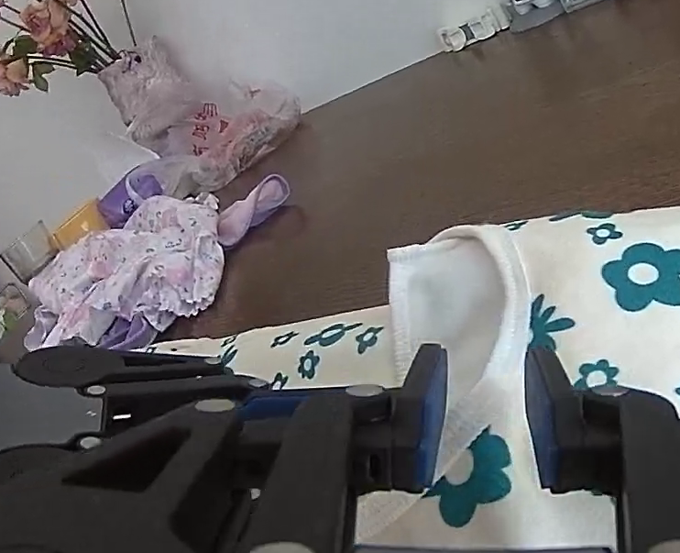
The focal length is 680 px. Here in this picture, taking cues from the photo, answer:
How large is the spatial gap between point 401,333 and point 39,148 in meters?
1.63

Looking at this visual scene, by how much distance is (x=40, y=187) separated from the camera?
1758mm

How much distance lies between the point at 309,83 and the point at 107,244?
0.45 meters

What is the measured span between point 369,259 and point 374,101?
435 mm

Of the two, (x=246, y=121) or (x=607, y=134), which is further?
(x=246, y=121)

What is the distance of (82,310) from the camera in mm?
586

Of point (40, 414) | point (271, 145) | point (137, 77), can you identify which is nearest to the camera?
point (40, 414)

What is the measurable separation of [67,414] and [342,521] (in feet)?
0.61

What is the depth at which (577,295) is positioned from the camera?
0.663 ft

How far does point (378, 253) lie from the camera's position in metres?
0.43

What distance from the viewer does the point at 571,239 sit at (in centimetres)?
22.0

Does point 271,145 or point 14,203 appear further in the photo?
point 14,203

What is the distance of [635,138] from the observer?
355 mm

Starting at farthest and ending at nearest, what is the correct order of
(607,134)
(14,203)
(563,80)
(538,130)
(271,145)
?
1. (14,203)
2. (271,145)
3. (563,80)
4. (538,130)
5. (607,134)

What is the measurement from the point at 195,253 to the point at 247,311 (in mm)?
126

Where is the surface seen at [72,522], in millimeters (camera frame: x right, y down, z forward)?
(-29, 26, 66)

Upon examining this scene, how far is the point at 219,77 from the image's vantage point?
1096 mm

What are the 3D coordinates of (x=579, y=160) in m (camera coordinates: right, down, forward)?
(0.137, -0.066, 0.372)

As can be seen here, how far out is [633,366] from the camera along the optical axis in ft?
0.58

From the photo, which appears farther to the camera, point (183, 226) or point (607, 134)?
point (183, 226)

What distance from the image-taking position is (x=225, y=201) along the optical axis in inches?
32.74

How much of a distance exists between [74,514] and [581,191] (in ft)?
1.06

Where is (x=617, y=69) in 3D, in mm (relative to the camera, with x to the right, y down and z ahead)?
(201, -152, 457)
